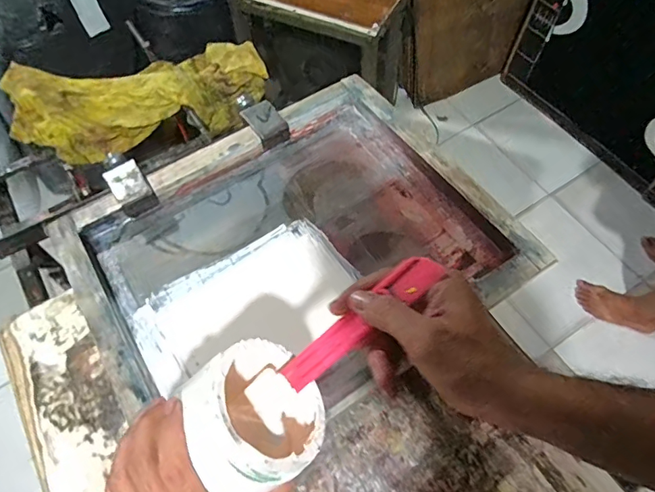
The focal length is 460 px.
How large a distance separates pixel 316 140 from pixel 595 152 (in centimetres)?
136.4

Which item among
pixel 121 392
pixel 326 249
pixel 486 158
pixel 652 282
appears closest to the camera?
pixel 121 392

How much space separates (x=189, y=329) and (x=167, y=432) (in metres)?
0.34

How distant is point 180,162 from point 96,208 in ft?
0.47

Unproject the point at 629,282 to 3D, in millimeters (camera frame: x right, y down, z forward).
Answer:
(968, 118, 1493)

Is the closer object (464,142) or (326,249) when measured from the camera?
(326,249)

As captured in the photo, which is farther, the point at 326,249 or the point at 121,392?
the point at 326,249

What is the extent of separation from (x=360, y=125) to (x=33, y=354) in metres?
0.61

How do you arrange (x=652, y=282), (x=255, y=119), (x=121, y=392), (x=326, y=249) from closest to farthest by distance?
(x=121, y=392) → (x=326, y=249) → (x=255, y=119) → (x=652, y=282)

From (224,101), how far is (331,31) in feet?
1.81

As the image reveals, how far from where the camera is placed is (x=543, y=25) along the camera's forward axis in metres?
1.68

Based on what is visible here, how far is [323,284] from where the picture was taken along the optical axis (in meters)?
0.66

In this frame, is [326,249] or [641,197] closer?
[326,249]

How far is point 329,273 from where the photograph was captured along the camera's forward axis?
66.3 centimetres

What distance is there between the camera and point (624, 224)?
158.6 centimetres

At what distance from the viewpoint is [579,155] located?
67.95 inches

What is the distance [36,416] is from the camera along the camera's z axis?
60.1 centimetres

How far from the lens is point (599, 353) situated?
140.9 centimetres

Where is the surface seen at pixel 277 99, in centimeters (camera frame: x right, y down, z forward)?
(-19.4, -57.0, 181.4)

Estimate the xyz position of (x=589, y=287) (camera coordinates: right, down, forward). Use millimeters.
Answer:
(810, 128, 1436)

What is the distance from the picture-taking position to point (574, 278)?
4.870 feet

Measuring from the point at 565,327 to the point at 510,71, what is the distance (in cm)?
102.5

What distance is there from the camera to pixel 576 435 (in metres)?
0.29
